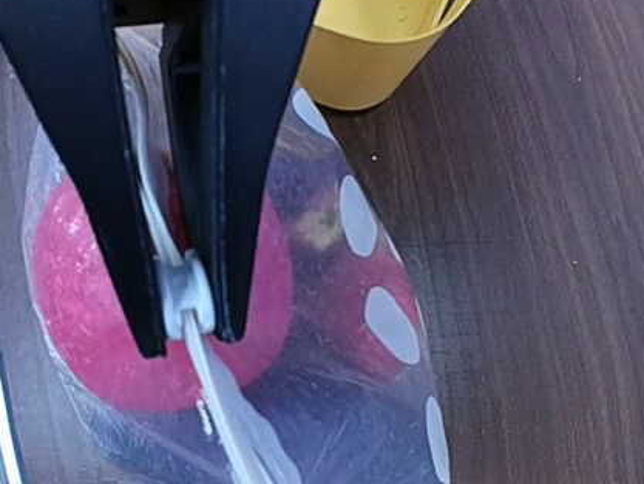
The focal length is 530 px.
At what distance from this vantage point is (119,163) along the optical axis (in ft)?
0.234

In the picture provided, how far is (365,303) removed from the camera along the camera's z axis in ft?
0.539

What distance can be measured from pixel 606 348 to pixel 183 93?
35.1 centimetres

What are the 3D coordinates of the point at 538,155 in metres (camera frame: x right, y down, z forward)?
(0.158, -0.063, 0.358)

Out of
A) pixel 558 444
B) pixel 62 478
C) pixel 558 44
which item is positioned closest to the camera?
pixel 62 478

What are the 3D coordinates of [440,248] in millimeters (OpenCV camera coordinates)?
(78, 4, 339)

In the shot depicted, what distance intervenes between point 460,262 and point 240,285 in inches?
10.65

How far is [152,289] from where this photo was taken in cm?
8.3

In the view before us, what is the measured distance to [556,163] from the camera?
35.9 cm

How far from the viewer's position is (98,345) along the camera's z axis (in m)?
0.112

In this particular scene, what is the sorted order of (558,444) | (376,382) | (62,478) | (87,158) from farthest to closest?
(558,444)
(62,478)
(376,382)
(87,158)

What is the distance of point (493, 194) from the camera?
1.146 ft

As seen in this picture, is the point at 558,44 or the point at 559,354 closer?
the point at 559,354

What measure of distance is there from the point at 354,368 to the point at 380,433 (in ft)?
0.067

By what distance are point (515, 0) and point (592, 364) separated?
0.289 metres

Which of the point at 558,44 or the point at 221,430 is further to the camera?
the point at 558,44

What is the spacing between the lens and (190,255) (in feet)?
0.311

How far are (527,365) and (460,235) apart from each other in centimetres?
9.9

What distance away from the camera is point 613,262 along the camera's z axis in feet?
1.150

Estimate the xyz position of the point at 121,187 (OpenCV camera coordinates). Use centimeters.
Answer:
(-2.9, -0.8, 7.3)

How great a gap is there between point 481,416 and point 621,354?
0.122 m

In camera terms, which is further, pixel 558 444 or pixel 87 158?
pixel 558 444

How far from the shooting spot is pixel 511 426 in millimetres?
323
